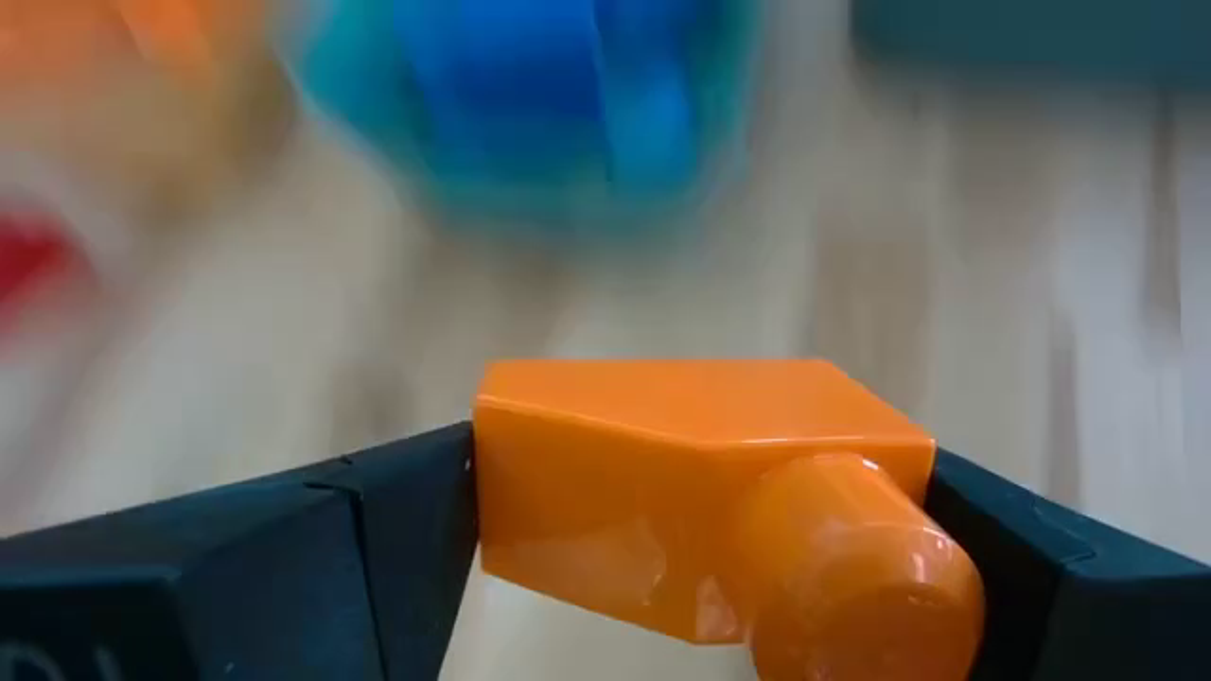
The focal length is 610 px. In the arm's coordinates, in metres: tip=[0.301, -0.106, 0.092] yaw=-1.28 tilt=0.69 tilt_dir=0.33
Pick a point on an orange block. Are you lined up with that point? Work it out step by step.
Orange block: at (704, 494)
Spot straight below the gripper: (668, 452)
Gap right in the image ≈ 0.003 m
Gap up in the image ≈ -0.010 m
Image right, in the arm's axes = (cos(yaw), sin(yaw)) = (cos(-1.28), sin(-1.28)) = (0.287, -0.958)
Image up, in the arm's axes = (-sin(yaw), cos(yaw)) = (0.958, 0.287)
Move = gap right * image right + gap up * image up = 0.003 * (0.287, -0.958) + (-0.010) * (0.958, 0.287) = (-0.009, -0.006) m
New position = tip + move = (0.301, -0.106) + (-0.009, -0.006) = (0.292, -0.112) m
Length of the move = sqrt((-0.009)^2 + (-0.006)^2) = 0.011 m
Lined up (within 0.02 m)? 0.011 < 0.02, so yes
